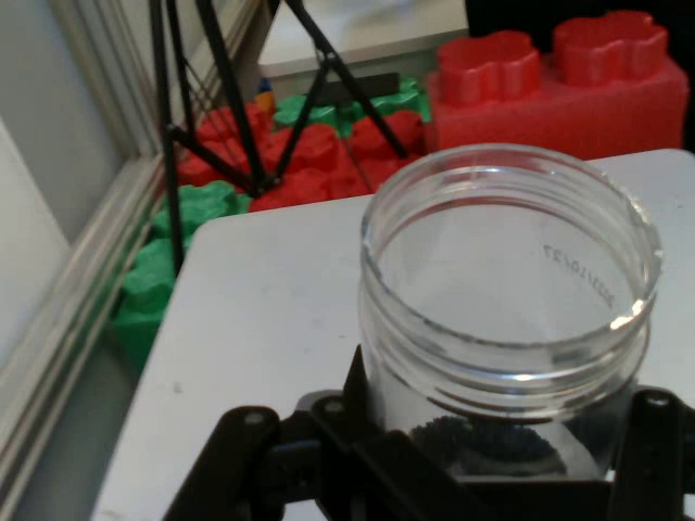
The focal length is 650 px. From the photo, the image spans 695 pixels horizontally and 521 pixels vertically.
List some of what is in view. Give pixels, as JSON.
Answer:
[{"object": "jar", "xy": [508, 316]}]

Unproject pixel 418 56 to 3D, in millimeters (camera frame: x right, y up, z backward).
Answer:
(135, 388, -1256)

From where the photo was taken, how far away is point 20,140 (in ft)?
2.66

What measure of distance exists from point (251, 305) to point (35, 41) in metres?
0.49

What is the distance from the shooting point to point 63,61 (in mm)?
929

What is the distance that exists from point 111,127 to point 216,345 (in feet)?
1.82

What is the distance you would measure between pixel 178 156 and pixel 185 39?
14.04 inches

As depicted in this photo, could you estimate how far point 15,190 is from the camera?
2.594ft

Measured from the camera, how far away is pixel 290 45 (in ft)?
4.40

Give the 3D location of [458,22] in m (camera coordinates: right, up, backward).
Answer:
(0.211, 0.454, -1.258)

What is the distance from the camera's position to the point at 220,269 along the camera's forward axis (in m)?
0.74

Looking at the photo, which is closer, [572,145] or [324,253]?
[324,253]

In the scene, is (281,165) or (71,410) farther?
(281,165)

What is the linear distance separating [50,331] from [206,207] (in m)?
0.31

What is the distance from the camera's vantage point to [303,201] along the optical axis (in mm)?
951

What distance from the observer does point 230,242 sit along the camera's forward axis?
0.78 meters

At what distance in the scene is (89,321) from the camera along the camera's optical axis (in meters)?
0.78

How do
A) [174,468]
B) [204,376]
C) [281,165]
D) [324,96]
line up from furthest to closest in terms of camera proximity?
[324,96] → [281,165] → [204,376] → [174,468]
